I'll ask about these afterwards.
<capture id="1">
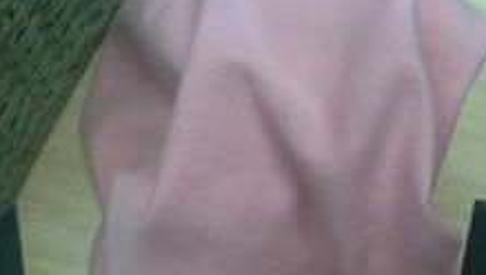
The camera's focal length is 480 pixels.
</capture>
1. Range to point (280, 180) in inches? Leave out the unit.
4.8
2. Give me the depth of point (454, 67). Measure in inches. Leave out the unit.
5.0
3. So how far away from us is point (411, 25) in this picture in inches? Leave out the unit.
4.8
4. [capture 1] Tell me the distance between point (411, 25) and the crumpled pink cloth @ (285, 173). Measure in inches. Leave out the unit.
1.8
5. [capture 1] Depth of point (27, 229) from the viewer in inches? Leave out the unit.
7.6
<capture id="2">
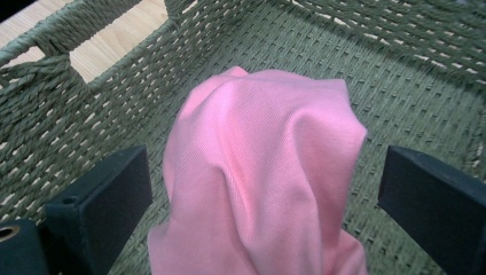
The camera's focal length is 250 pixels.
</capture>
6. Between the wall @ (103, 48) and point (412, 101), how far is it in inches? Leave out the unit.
12.8
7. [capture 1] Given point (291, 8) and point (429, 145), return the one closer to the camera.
point (429, 145)
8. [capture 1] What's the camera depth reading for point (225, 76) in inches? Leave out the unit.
5.1
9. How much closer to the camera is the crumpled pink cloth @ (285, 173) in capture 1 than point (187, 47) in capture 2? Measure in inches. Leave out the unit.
4.0
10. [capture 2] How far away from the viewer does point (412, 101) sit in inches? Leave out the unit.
8.9
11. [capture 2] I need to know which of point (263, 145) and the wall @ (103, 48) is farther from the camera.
wall @ (103, 48)
